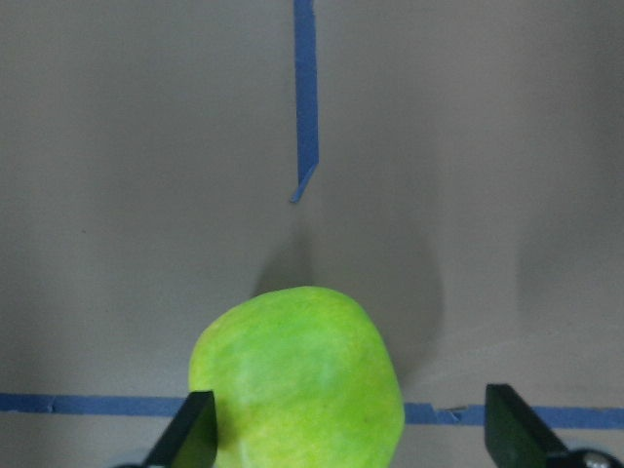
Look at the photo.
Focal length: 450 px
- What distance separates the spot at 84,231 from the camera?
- 0.227 m.
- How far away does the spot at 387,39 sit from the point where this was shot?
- 0.203 m.
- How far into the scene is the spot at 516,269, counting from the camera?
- 0.200 m.
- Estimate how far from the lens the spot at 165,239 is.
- 0.222 m.
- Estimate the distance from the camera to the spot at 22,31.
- 0.227 m.
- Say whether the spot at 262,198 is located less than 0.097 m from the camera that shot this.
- No.
